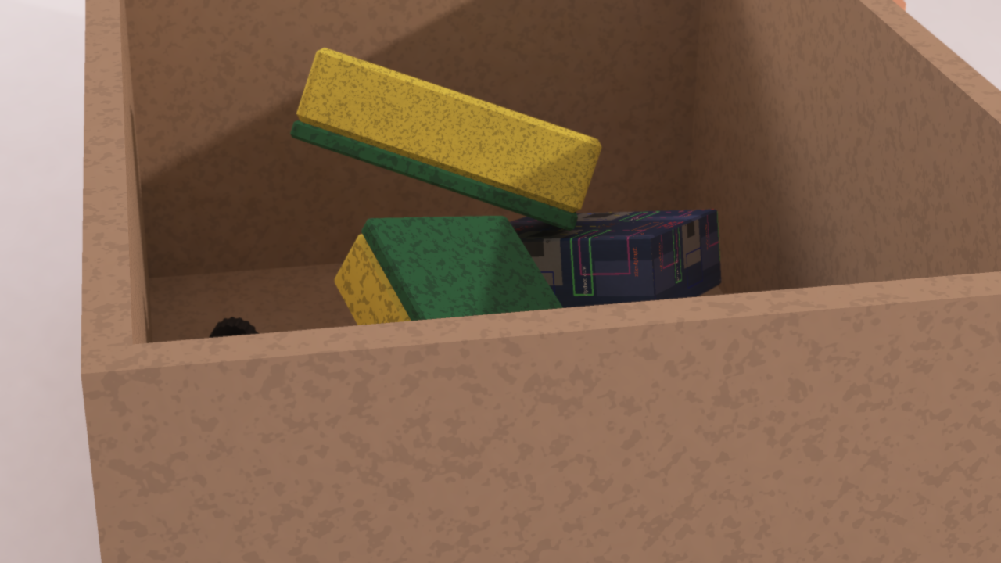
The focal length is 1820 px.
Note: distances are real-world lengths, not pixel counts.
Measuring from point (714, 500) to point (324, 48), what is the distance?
0.811 feet

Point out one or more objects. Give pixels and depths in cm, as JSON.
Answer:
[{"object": "sponge", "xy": [446, 138], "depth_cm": 60.6}]

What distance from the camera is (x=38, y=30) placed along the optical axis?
106.0cm

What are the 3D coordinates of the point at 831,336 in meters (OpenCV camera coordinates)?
(0.075, 0.012, 0.410)

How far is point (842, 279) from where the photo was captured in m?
0.633

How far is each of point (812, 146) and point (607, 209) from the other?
168 mm

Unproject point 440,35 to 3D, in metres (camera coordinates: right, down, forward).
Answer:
(-0.025, -0.102, 0.753)

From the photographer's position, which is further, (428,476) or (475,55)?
(475,55)

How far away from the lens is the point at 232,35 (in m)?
0.735

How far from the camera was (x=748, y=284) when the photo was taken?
2.417 ft

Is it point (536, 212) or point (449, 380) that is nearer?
point (449, 380)

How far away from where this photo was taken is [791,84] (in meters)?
0.667

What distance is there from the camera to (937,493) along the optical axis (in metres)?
0.437

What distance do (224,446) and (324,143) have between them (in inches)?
9.04

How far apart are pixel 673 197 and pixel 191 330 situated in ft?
0.730

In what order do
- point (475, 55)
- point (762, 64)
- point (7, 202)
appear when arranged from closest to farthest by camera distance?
1. point (762, 64)
2. point (475, 55)
3. point (7, 202)

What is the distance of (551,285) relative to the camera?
61.6 cm

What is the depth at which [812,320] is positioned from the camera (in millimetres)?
407
